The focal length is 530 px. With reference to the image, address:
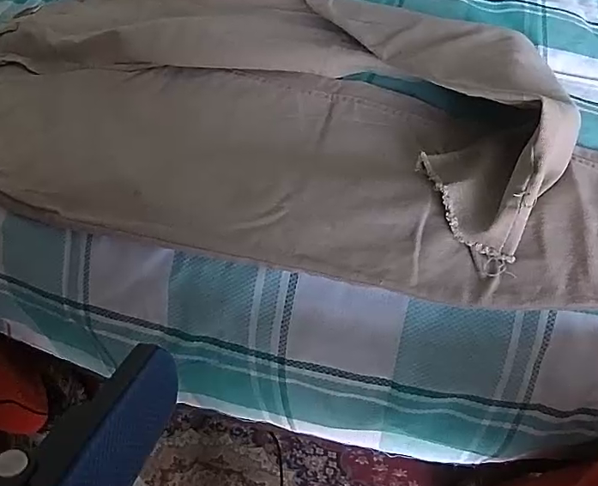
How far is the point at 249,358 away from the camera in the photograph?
0.387 meters

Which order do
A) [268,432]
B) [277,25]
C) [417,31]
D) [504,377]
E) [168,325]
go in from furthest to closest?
[268,432], [277,25], [417,31], [168,325], [504,377]

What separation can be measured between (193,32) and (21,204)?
258 mm

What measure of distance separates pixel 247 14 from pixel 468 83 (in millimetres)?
297

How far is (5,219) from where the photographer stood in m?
0.418

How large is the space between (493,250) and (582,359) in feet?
0.340

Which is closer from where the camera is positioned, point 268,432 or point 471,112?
point 471,112

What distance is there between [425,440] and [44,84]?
0.518 metres

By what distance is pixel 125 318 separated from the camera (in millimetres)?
407

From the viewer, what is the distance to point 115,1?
63.5 cm

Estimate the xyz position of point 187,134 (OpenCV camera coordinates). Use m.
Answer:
(-0.101, -0.094, 0.457)

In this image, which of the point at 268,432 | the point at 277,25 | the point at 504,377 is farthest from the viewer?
the point at 268,432

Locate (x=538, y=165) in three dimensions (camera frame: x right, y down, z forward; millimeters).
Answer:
(151, -48, 308)

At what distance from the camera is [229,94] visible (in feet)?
1.628

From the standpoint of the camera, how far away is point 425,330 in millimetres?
345

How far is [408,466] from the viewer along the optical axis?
2.371ft

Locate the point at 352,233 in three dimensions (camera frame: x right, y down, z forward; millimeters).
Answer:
(36, -7, 359)

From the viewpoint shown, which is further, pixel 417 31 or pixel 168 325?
pixel 417 31

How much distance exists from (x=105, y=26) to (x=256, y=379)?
0.454 metres

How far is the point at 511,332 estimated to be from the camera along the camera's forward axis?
1.086ft

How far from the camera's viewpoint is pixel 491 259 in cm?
33.4

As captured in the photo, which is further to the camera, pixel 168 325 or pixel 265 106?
pixel 265 106

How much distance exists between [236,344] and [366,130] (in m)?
0.210
